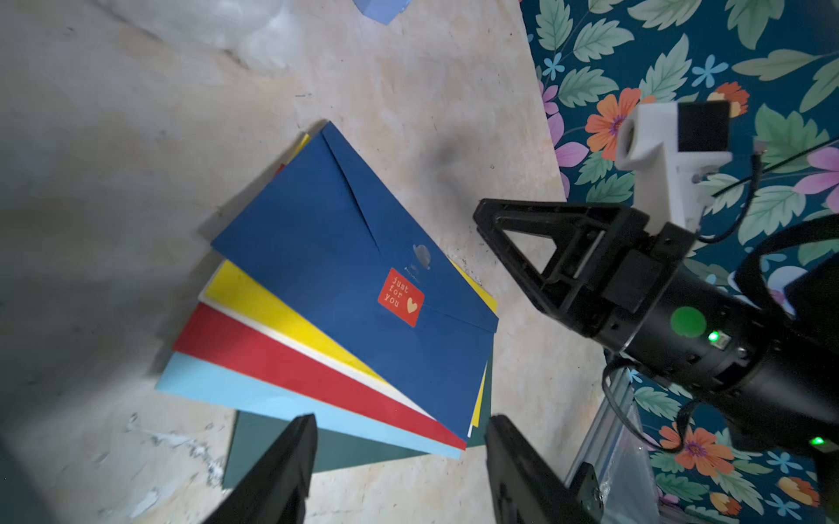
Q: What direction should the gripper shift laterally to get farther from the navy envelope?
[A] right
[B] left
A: A
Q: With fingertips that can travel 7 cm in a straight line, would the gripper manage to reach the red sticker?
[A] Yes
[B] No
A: B
